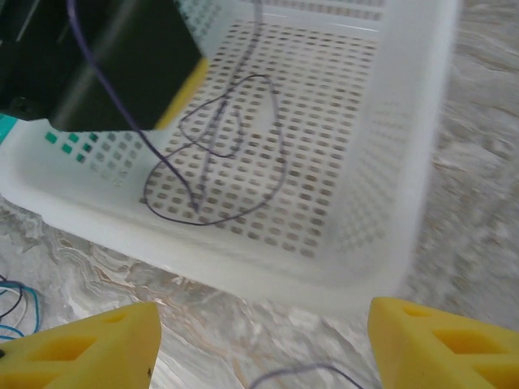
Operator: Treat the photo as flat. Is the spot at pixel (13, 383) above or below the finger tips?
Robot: below
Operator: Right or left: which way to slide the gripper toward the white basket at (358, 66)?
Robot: right
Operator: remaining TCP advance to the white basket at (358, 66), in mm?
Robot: 289 millimeters
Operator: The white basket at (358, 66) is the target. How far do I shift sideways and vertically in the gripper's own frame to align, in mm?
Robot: right 103 millimeters; up 52 millimeters
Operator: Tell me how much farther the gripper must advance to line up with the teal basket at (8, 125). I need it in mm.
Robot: 151 millimeters
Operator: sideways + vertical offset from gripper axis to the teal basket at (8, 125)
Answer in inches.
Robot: left 7.0 inches; up 0.9 inches
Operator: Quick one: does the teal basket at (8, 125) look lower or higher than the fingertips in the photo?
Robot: higher
